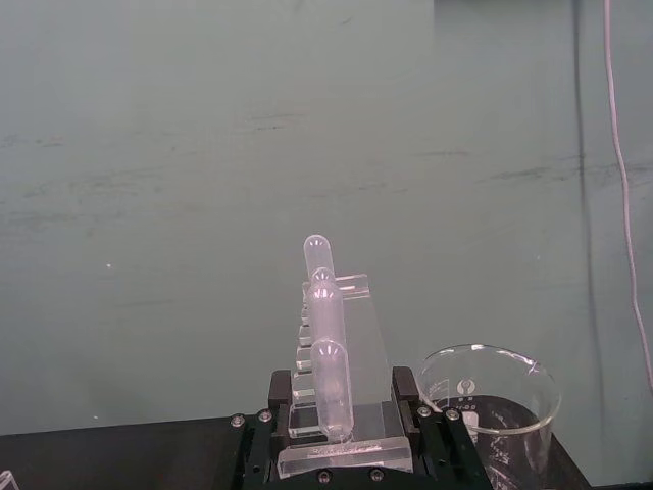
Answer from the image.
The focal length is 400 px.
* **nearer of the surface at 263,309 and the surface at 120,19:** surface at 120,19
* **nearer of the surface at 89,74 and the surface at 383,287:** surface at 89,74
* **depth of the surface at 14,165 (centimetres):** 69.4
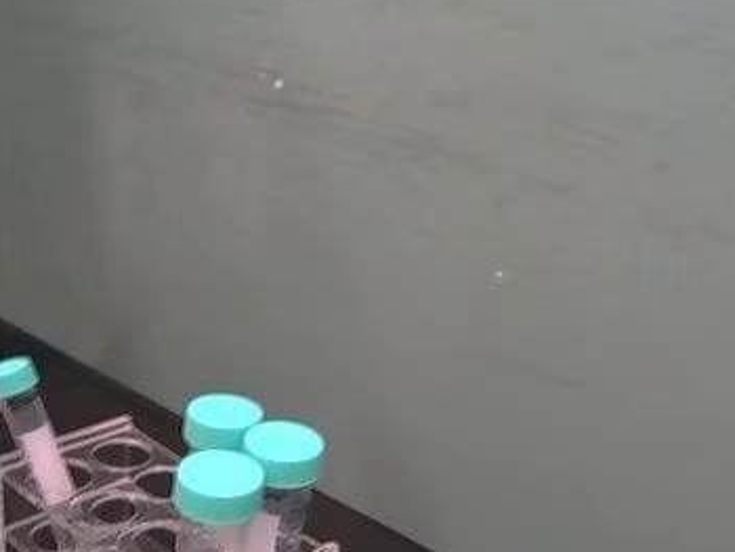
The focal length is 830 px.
* **nearer of the surface at 402,544 and the surface at 171,131:** surface at 402,544
* **nearer of the surface at 101,213 and the surface at 477,91:** surface at 477,91
* **depth of the surface at 614,3 (centimetres):** 71.8
